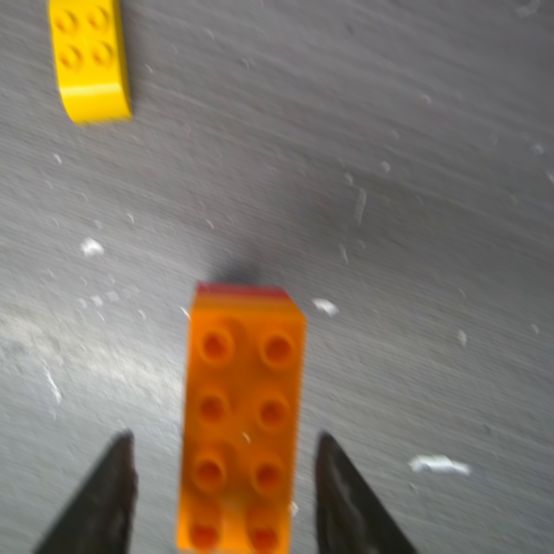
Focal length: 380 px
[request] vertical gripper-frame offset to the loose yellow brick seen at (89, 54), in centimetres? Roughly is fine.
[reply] up 8 cm
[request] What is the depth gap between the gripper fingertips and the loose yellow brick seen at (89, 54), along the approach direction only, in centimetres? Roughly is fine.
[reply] 14 cm
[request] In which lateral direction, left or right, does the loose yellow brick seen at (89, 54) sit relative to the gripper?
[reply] left
